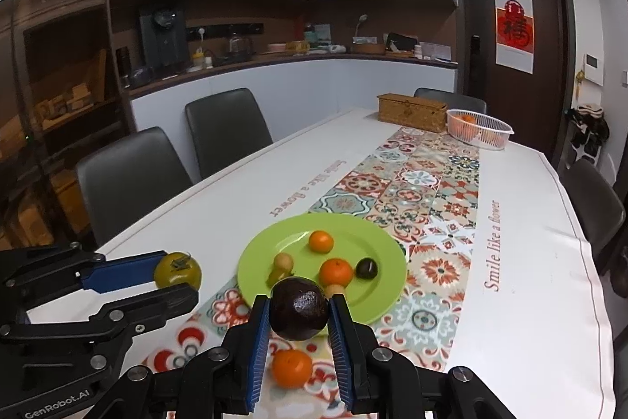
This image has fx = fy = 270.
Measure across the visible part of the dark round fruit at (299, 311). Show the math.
Physical span: about 3.0 cm
Endpoints: (299, 276), (299, 341)
Apparent span = 341 - 276 = 65 px
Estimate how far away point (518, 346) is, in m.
0.23
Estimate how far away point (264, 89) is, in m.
1.32
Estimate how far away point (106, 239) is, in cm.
73.9
